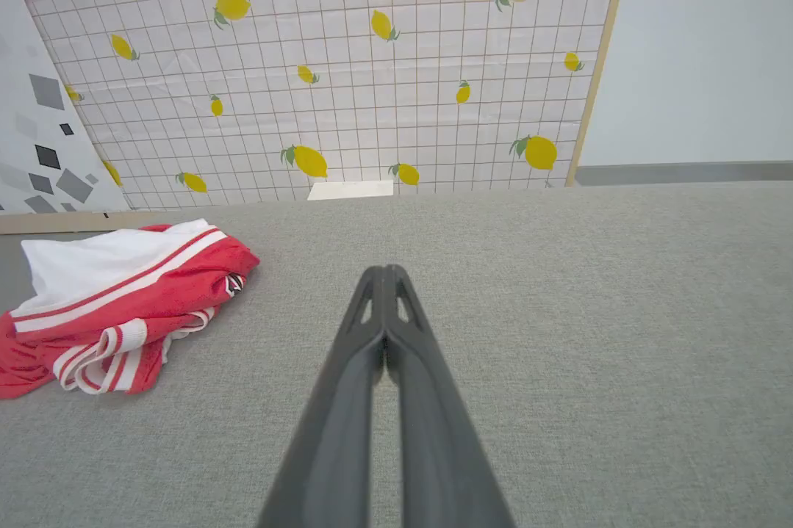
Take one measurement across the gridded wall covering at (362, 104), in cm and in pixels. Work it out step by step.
Actual size ≈ 123.3 cm
Edge pixels: (76, 104), (584, 104)
Size in the image = 584 - 76 = 508 px
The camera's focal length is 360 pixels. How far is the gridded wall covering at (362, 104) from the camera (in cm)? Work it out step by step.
Depth = focal length · actual size / size in the image = 360 · 123.3 / 508 = 87.4 cm
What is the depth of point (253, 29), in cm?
76.2
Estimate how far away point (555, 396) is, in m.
0.21
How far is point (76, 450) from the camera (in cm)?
21.5
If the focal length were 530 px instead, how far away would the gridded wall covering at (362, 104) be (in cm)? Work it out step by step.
Depth = focal length · actual size / size in the image = 530 · 123.3 / 508 = 128.6 cm
